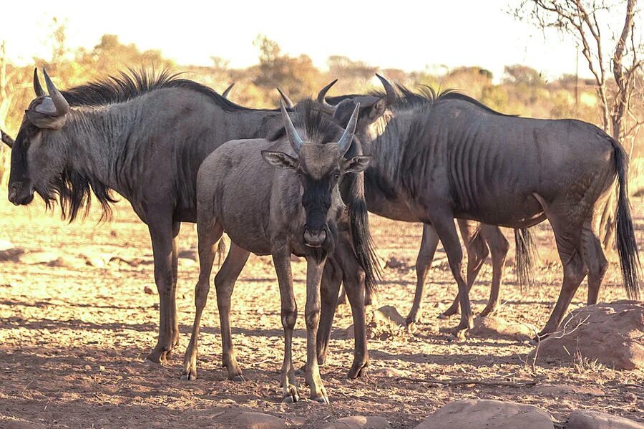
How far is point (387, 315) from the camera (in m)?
15.95
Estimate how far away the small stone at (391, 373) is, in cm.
1214.1
